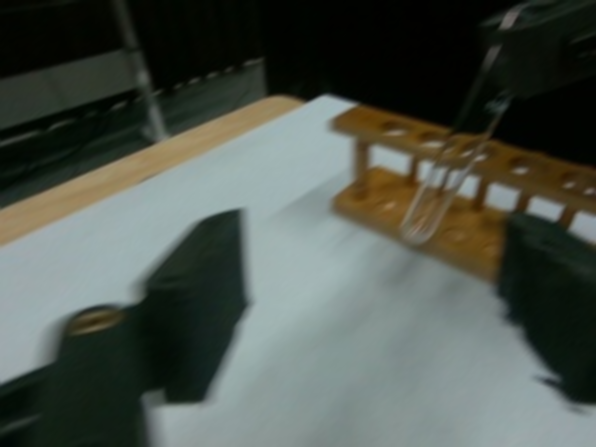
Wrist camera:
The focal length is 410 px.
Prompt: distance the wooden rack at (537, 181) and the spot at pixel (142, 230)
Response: 29.5 cm

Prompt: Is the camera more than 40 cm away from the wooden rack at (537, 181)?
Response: No

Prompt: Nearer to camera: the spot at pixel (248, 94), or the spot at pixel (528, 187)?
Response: The spot at pixel (528, 187)

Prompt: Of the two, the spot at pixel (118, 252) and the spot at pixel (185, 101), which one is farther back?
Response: The spot at pixel (185, 101)

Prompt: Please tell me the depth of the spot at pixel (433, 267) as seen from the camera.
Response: 28.6 cm

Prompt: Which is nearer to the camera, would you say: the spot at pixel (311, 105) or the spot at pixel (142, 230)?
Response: The spot at pixel (142, 230)

